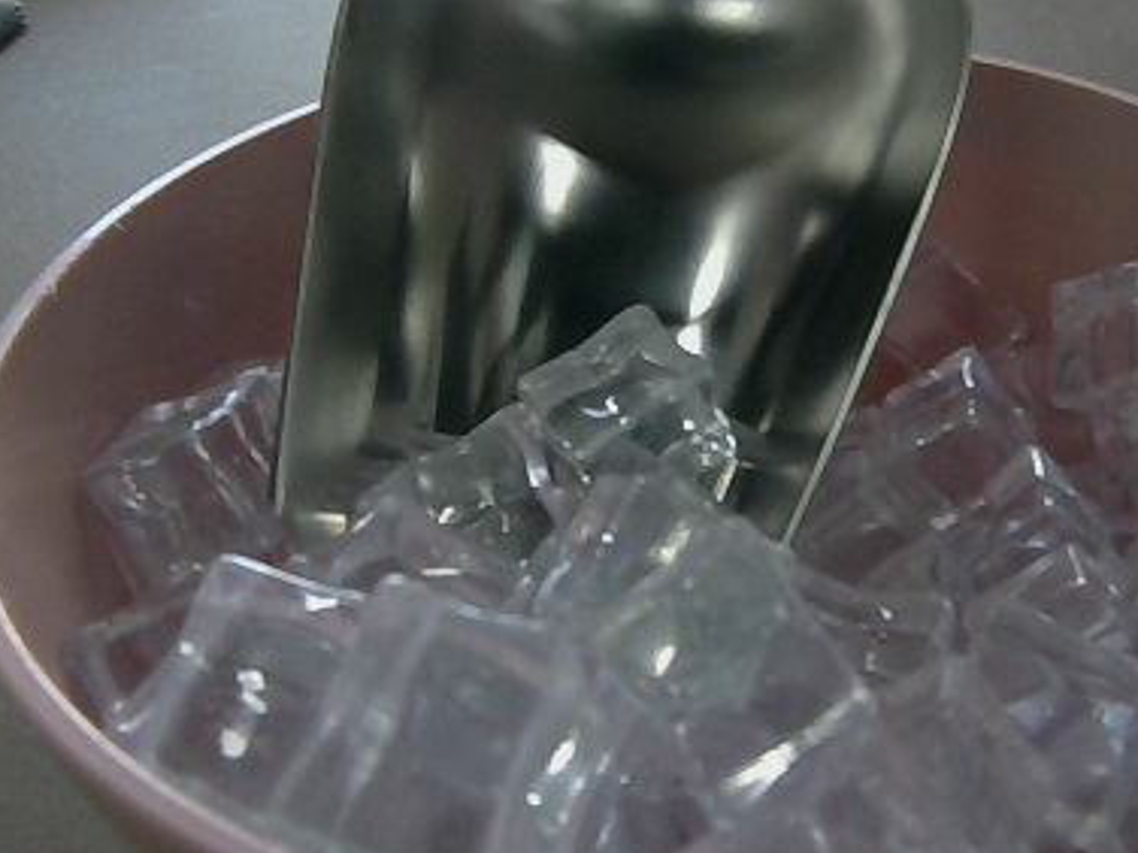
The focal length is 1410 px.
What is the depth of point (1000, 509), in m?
0.226
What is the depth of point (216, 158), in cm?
23.7
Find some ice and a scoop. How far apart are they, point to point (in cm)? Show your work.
Ice: pixel (177, 488), depth ≈ 21.0 cm
Scoop: pixel (646, 65), depth ≈ 23.6 cm
Difference in the image plane ≈ 9.6 cm
Depth difference = 23.6 − 21.0 = 2.6 cm
Distance = √(difference in the image plane² + depth difference²) = √(9.6² + 2.6²) = 9.9 cm
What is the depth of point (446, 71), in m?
0.234
